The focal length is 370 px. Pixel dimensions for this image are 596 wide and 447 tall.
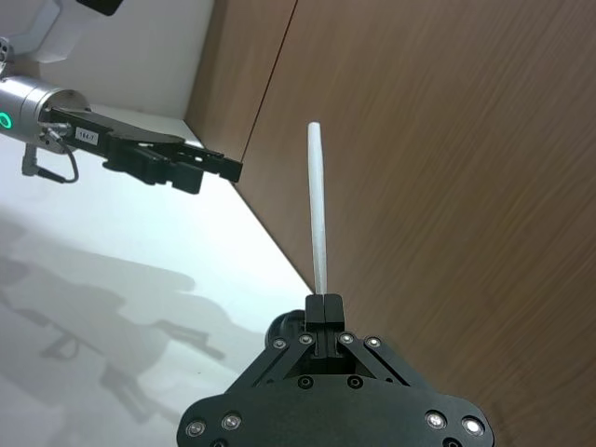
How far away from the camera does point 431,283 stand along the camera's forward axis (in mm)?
432

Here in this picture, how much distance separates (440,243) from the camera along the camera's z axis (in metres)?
0.423

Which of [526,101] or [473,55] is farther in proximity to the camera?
[473,55]

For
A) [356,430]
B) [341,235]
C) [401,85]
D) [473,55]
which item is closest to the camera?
[356,430]

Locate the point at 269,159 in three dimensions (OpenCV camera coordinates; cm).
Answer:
(-5.7, -12.0, 69.2)

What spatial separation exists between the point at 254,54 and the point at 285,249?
0.394 metres

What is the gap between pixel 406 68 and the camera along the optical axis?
454 millimetres

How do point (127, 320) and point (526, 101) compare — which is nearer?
point (526, 101)

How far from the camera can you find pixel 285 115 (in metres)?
0.652

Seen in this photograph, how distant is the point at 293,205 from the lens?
637mm

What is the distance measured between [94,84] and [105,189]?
1.232 ft

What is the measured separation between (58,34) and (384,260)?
419 millimetres

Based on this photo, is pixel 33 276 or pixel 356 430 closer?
pixel 356 430

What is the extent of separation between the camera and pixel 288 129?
25.43 inches

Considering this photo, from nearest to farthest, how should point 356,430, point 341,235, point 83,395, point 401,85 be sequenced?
point 356,430 < point 83,395 < point 401,85 < point 341,235

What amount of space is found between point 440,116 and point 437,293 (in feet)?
0.674

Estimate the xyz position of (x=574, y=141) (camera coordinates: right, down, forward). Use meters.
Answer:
(0.243, -0.073, 0.321)

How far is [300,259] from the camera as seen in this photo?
0.622m

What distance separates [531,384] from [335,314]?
310 mm

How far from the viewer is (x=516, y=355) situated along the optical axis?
0.359 meters

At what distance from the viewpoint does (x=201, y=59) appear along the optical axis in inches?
36.21

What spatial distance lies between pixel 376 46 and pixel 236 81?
0.389 m

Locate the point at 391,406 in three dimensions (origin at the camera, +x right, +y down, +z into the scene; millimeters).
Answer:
(26, 52, 103)
